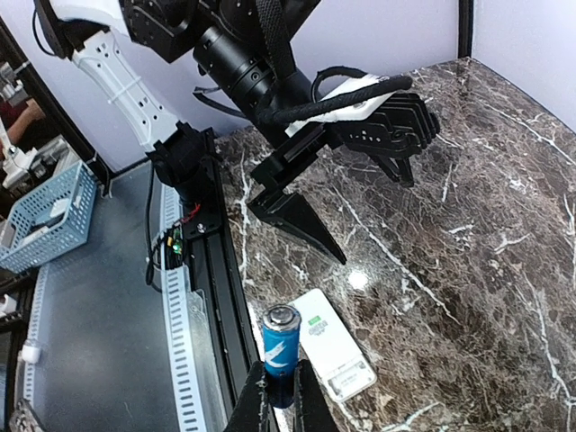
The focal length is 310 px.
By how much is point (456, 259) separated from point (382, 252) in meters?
0.103

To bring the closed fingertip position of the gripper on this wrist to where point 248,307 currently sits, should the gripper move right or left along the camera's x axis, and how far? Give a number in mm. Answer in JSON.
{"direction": "left", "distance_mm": 42}

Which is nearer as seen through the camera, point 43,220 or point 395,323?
point 395,323

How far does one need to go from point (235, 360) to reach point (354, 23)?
0.690 m

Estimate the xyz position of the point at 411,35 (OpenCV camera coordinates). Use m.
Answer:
(0.332, -0.455, 0.634)

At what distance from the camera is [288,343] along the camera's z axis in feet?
0.256

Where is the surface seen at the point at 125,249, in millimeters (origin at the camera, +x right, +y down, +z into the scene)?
(-289, 62, 529)

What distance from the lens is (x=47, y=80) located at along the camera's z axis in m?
0.476

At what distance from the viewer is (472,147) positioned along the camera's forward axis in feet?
1.516

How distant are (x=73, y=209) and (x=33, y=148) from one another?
29.46 inches

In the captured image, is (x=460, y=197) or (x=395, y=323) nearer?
(x=395, y=323)

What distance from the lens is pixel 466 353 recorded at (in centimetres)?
28.8

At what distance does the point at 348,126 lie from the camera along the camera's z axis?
0.543 ft

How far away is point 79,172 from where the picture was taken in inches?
23.60

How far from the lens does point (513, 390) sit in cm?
24.1

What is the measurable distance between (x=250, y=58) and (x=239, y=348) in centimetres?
32.9

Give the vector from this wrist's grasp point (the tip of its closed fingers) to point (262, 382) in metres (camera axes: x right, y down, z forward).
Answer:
(-0.005, -0.006, -0.016)

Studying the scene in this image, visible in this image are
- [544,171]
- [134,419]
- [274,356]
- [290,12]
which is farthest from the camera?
[544,171]

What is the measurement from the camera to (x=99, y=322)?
0.443 meters

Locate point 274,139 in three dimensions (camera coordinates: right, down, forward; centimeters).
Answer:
(-0.4, -5.7, 22.3)

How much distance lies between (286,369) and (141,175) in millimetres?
674

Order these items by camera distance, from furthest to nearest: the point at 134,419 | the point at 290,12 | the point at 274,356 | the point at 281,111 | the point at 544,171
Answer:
the point at 544,171 > the point at 134,419 > the point at 281,111 > the point at 290,12 > the point at 274,356

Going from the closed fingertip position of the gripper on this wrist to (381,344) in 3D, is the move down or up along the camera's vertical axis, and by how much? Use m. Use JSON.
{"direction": "down", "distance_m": 0.097}

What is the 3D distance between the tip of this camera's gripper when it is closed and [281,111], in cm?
16.3

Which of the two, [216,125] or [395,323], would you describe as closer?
[395,323]

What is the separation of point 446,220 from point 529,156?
0.768 ft

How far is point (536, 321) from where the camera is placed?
0.274 meters
